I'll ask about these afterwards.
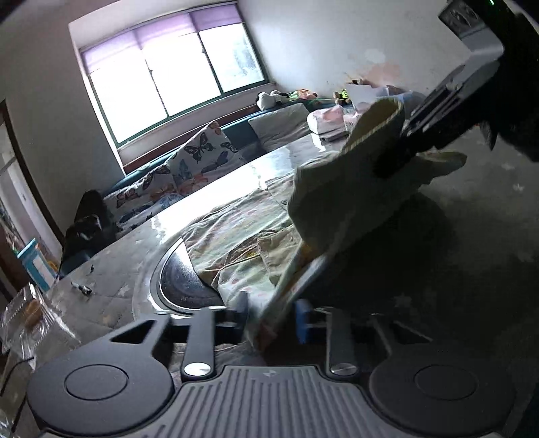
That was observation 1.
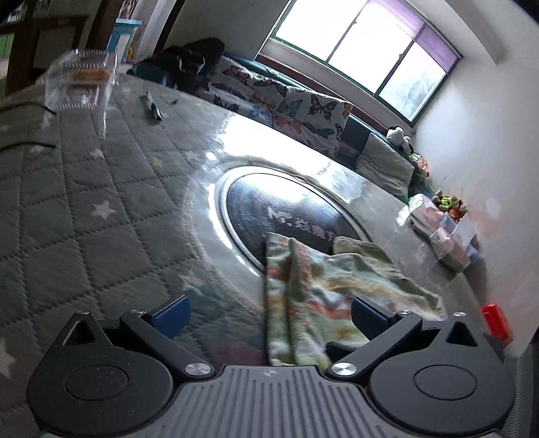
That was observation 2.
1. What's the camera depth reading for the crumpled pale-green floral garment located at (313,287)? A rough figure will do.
231 mm
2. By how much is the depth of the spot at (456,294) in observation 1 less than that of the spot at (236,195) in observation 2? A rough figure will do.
157 mm
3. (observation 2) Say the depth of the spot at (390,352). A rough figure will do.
68 mm
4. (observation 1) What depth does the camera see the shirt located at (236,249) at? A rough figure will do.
303 mm
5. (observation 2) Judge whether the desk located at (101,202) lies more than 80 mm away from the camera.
yes
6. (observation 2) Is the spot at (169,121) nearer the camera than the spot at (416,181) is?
yes
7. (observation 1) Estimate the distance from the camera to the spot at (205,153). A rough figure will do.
1855 mm
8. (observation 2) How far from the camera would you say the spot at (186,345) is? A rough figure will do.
152 mm
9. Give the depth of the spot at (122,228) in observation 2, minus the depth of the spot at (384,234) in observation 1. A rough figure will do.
-51 mm
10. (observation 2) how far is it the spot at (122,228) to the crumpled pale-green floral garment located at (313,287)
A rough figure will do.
181 mm
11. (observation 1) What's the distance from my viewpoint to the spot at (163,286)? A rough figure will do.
302 mm
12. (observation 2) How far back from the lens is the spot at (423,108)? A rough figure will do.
2452 mm
